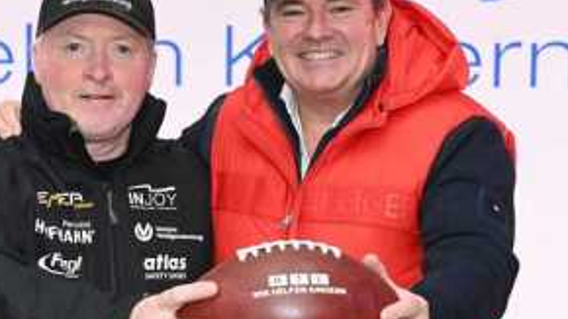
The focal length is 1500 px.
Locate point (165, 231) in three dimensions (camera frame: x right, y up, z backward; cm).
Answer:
(-18, -11, -231)

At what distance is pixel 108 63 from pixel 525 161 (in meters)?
1.98

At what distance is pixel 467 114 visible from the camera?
2.39m

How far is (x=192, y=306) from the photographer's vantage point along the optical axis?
2.13 m

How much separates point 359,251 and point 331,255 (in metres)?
0.17

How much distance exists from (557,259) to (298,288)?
2.05 meters

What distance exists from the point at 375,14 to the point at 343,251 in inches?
16.1

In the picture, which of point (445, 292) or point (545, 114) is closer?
point (445, 292)

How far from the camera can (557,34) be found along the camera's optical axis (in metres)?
4.03

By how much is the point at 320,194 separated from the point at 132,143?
303mm

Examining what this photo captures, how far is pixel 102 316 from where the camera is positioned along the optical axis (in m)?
2.08

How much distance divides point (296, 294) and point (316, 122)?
0.39m

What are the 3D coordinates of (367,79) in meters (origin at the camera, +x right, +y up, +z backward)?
(0.13, 0.13, -2.39)

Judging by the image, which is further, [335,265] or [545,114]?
[545,114]

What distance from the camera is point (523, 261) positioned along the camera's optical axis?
160 inches

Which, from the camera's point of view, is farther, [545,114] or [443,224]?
[545,114]

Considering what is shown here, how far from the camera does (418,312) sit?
7.09ft

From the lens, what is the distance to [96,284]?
223cm

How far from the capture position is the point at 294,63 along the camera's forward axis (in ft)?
7.77

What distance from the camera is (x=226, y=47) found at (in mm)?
4012

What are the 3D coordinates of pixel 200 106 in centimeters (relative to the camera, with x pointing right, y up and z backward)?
(-22, 14, -404)
